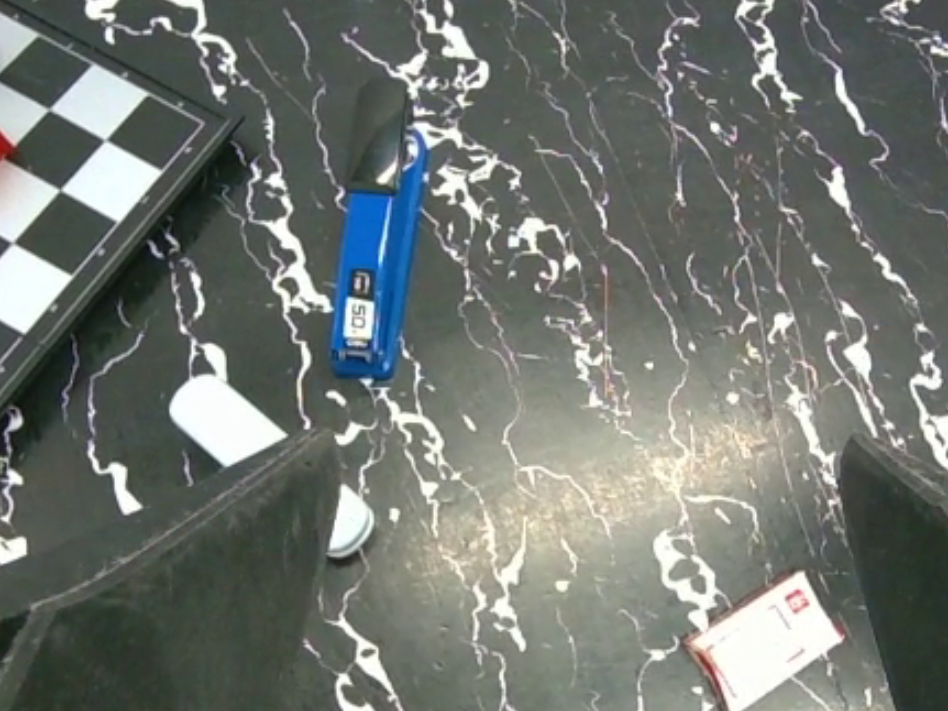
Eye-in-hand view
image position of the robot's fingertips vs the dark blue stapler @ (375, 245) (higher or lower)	Lower
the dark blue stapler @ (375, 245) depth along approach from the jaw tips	23.2 centimeters
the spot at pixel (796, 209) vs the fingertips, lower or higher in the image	Higher
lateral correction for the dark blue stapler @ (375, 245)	Left
